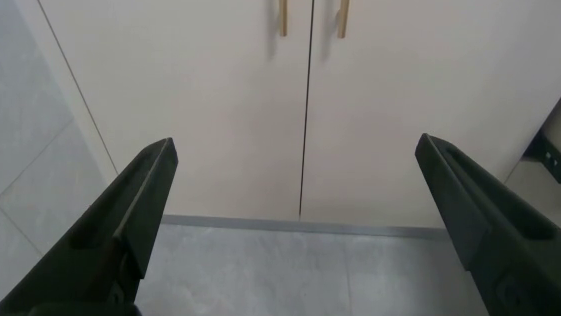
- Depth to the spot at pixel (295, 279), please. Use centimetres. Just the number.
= 75.2
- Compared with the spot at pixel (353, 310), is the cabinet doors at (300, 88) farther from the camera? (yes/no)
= no
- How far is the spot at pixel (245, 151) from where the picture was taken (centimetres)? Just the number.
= 60.2
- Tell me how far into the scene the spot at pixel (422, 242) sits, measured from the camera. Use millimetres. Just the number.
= 815
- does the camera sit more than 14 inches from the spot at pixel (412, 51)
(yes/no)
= yes
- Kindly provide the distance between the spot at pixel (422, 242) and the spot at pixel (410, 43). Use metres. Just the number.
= 0.548
